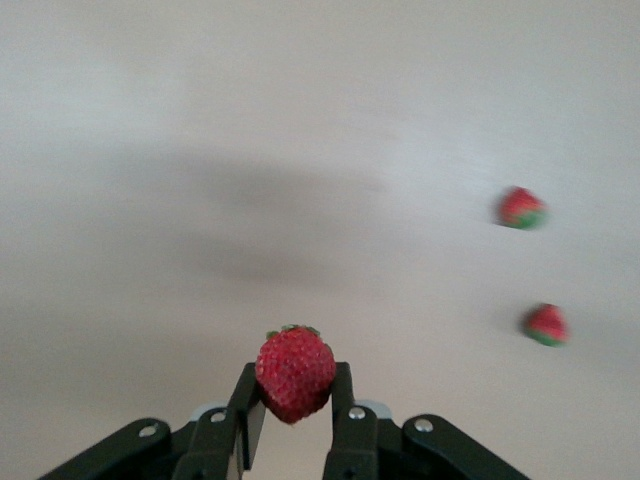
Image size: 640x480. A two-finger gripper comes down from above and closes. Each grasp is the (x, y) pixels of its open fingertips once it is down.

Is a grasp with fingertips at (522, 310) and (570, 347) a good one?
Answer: Yes

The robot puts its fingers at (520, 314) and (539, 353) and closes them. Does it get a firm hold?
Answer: No

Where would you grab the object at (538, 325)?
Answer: [[530, 298], [563, 352]]

